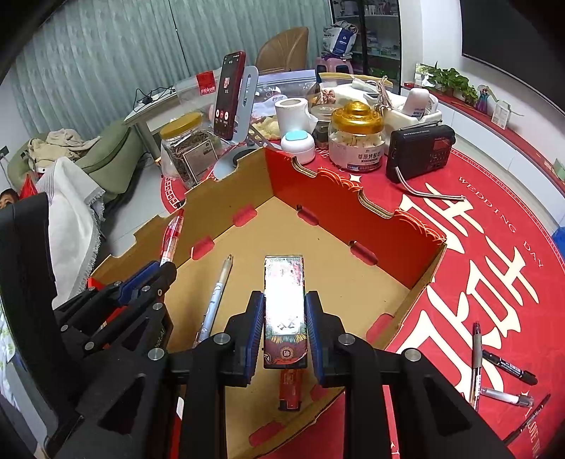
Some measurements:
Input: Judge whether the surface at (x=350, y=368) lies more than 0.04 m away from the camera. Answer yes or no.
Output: Yes
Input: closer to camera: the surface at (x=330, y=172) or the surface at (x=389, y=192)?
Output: surface at (x=330, y=172)
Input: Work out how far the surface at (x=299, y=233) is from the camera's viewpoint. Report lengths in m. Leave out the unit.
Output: 0.288
